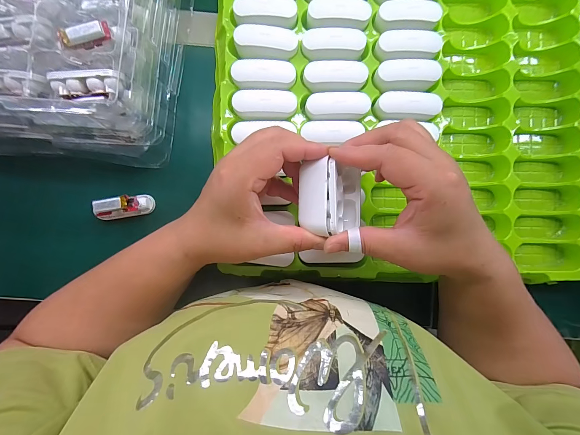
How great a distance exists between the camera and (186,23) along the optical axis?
322mm

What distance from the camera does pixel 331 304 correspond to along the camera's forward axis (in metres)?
0.237

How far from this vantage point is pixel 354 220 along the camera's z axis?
24.6 cm

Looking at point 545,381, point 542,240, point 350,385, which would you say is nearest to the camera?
point 350,385

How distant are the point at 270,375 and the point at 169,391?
63 mm

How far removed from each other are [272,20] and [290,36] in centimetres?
2.7

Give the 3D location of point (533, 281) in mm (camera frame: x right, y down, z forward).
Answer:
(263, 69, 311)

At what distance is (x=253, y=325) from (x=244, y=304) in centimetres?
2.0

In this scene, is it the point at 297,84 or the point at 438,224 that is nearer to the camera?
the point at 438,224

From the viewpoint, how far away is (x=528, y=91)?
1.090 ft

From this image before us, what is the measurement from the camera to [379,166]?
8.04 inches

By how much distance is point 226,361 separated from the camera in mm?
192

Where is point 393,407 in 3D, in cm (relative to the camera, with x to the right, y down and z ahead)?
(6.2, 11.4, 17.2)

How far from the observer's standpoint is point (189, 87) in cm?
34.1

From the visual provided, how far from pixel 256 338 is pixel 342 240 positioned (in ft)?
0.314

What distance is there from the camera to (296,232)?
0.230 m

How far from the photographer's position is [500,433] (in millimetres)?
172

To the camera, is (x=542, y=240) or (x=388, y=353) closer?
(x=388, y=353)

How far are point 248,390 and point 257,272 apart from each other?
0.419 ft

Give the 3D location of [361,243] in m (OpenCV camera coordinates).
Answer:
(0.054, 0.020, 0.220)

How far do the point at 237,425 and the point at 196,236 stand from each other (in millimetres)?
130

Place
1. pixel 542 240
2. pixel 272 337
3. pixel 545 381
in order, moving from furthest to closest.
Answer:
1. pixel 542 240
2. pixel 545 381
3. pixel 272 337

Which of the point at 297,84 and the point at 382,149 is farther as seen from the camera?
the point at 297,84
